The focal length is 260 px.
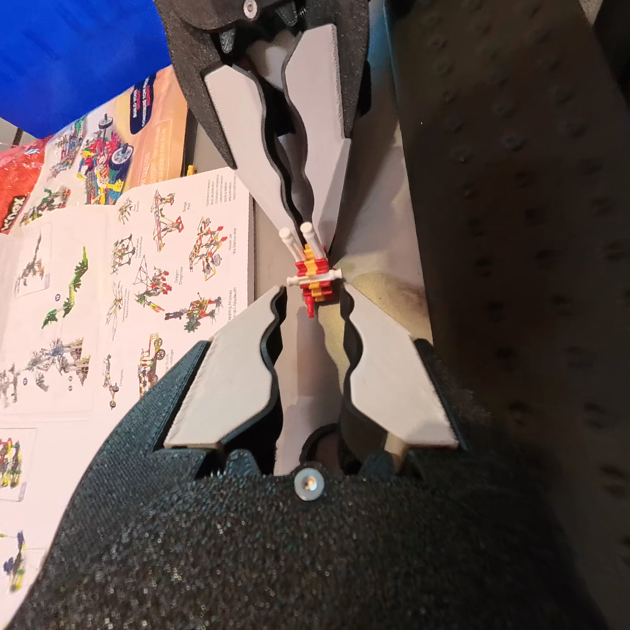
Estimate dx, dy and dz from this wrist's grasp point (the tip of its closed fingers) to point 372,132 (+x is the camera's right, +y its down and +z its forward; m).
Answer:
(0.041, -0.114, 0.037)

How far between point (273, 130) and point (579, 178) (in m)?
0.15

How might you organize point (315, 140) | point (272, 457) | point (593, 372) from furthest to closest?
point (272, 457)
point (315, 140)
point (593, 372)

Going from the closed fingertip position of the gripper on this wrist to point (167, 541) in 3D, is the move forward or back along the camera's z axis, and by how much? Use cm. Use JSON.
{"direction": "back", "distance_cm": 10.8}

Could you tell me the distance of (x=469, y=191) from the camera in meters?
0.14

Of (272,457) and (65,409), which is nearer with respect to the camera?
(272,457)

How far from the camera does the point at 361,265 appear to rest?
0.548 feet

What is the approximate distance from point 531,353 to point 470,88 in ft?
0.49

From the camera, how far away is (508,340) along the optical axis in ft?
0.38

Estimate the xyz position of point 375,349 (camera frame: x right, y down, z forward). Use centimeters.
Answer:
(2.0, 1.2, 9.0)

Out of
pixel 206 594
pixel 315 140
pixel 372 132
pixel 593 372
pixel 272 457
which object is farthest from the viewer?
pixel 372 132

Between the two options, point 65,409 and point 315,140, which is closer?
point 315,140

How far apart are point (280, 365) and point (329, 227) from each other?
90 millimetres

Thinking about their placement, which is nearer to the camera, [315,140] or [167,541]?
[167,541]

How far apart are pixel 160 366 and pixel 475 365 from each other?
189mm

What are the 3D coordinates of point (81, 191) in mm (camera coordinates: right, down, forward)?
(-251, -133, 284)

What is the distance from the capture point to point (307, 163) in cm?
13.6

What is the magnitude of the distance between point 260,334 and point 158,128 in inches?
10.29

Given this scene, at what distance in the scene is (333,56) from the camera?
0.12 metres

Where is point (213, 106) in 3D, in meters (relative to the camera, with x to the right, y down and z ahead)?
(-0.051, -0.104, 0.132)

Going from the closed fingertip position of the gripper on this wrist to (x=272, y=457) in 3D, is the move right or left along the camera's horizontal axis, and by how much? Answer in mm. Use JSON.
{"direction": "left", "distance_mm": 25}

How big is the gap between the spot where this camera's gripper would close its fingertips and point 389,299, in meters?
0.04

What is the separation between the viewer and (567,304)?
0.11 m

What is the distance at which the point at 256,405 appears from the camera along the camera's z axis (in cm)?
7.1

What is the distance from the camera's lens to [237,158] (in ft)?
0.46

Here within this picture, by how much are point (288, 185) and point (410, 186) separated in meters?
0.07

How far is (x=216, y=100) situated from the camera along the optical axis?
0.13 m
